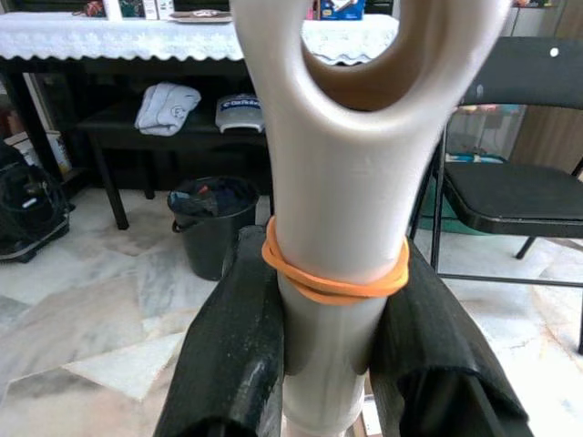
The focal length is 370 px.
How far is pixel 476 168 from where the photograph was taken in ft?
3.49

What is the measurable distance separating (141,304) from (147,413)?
0.37 metres

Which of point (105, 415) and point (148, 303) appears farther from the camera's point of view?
point (148, 303)

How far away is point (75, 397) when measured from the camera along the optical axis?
0.90m

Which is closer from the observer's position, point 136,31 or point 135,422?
point 135,422

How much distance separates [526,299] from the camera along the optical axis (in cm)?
117.3

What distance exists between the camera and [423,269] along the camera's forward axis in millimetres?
78

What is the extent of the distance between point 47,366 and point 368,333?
1181 millimetres

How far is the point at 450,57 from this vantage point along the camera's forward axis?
5.9 centimetres

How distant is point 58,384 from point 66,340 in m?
0.14

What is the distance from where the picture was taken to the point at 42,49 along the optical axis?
121.4cm

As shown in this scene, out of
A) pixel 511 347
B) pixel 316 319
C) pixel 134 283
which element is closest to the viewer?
pixel 316 319

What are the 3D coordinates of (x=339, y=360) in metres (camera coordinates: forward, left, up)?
(0.073, -0.009, -0.029)

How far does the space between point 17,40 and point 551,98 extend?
1624 millimetres

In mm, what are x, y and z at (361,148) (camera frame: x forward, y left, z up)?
(61, -11, 11)

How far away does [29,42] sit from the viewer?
3.952ft

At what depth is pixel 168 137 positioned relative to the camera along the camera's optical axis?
3.977 feet

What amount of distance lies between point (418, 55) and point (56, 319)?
4.320ft

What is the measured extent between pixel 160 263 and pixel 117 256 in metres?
0.18

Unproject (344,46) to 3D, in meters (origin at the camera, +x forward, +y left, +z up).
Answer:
(1.099, -0.150, 0.504)

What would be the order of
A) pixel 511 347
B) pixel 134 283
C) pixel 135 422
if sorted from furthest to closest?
pixel 134 283, pixel 511 347, pixel 135 422

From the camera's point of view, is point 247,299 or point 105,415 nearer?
point 247,299

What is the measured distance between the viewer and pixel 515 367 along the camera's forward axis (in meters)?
0.97
